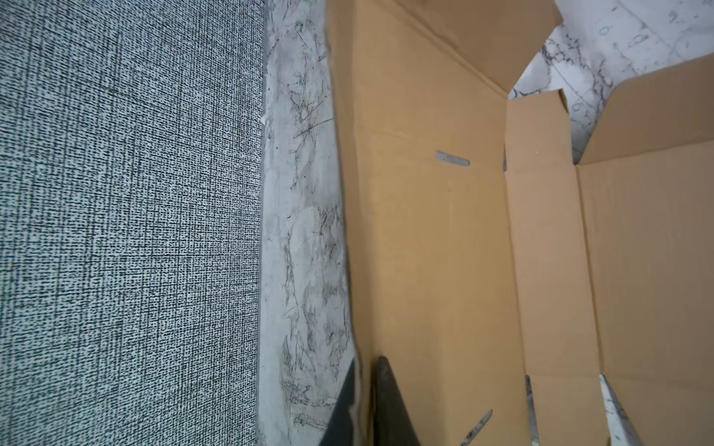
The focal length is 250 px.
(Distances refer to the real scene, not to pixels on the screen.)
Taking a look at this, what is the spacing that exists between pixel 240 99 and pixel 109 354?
39.2cm

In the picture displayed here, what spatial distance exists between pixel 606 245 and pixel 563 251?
0.078 feet

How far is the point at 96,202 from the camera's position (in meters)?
0.297

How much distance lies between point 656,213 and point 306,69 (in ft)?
1.361

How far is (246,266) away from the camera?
433 mm

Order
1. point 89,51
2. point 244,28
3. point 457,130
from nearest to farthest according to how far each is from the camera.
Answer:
point 457,130 < point 89,51 < point 244,28

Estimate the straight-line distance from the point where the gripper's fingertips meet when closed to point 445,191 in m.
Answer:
0.101

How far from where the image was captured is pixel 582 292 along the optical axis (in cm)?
17.7

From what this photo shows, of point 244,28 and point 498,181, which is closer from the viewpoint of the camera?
point 498,181

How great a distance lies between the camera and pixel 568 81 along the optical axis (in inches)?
7.89

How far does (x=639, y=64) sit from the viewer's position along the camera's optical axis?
179mm

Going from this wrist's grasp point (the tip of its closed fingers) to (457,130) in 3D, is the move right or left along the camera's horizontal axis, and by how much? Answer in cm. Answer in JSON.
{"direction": "right", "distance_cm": 5.8}

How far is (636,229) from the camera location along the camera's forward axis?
0.163 m

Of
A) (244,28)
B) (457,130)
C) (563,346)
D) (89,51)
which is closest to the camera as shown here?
(457,130)

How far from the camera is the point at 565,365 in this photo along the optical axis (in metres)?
0.183

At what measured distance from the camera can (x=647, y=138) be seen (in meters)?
0.162

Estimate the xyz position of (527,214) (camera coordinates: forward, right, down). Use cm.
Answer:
(19.2, 12.3, -1.1)

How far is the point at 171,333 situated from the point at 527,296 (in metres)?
0.435

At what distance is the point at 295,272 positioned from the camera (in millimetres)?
364

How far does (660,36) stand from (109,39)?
0.555m

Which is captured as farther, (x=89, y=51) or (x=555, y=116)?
(x=89, y=51)

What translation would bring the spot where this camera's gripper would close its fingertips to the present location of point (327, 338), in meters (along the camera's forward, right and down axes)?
(0.229, -0.050, 0.082)

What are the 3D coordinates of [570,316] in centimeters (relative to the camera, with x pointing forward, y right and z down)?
(18.0, 14.7, 5.9)

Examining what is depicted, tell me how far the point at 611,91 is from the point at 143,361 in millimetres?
555

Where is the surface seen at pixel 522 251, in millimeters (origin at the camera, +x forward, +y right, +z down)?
(193, 120, 16)

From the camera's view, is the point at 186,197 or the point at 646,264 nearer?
the point at 646,264

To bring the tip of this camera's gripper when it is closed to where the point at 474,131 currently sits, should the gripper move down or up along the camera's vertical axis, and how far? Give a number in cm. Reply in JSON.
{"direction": "up", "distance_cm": 11.3}
